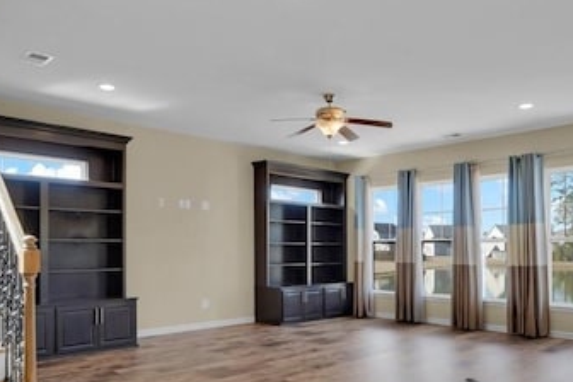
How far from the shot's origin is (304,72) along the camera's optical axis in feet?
15.5

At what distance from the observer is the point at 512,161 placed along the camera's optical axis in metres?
6.79

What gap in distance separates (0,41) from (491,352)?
219 inches

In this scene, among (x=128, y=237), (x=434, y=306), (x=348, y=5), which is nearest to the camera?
(x=348, y=5)

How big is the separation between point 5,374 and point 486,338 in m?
5.50

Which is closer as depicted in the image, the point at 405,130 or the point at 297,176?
the point at 405,130

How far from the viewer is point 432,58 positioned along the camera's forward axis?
4367 millimetres

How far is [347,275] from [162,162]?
3.82 meters

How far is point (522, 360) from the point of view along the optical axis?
4964 millimetres

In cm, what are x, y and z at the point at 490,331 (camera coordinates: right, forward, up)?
(288, 680, -199)

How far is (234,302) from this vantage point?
760cm

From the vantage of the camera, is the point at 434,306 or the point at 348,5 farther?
the point at 434,306

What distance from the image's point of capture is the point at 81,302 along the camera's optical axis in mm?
5588

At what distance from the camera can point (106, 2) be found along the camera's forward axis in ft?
11.6

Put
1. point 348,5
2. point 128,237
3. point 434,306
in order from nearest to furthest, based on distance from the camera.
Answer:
point 348,5
point 128,237
point 434,306

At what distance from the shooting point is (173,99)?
5.68 metres

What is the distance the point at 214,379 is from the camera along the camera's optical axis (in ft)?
14.3

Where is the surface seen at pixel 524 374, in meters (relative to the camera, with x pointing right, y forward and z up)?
(2.20, 4.40, -1.70)

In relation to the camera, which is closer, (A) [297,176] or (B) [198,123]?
(B) [198,123]

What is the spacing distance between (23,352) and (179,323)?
439cm

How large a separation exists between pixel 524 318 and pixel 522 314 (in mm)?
51

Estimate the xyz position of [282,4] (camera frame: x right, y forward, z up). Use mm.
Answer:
(-20, 3481, 1214)

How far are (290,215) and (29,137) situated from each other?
4.18 metres
